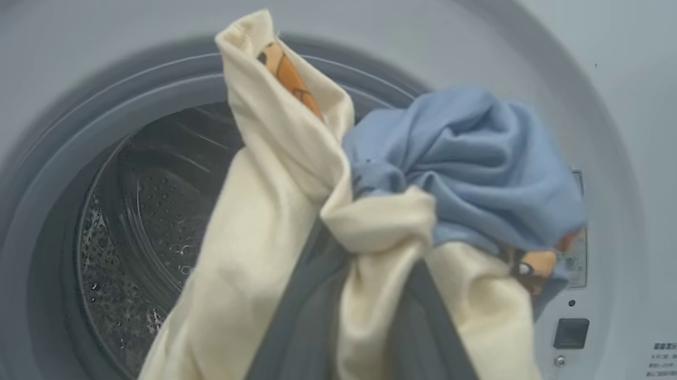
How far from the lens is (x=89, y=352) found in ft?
1.001

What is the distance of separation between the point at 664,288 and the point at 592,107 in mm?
135

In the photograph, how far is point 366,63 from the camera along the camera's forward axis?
215 millimetres

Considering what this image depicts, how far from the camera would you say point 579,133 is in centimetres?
23.3

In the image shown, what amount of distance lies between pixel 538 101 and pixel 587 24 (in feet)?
0.157

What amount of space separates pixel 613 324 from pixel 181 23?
0.327m

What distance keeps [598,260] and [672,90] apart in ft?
0.382

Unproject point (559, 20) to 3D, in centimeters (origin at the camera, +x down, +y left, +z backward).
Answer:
(-8.9, -11.5, -20.1)

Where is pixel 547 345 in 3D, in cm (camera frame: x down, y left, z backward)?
(10.8, -14.3, -28.0)

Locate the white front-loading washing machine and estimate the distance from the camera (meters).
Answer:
(669,120), 0.221 meters

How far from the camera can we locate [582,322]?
276mm

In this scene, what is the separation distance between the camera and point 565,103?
0.227 meters

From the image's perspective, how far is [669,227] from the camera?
242mm

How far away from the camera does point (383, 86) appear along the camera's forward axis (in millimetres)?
218

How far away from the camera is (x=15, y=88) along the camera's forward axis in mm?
207

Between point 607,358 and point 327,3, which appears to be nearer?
point 327,3

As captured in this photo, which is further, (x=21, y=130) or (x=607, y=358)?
(x=607, y=358)
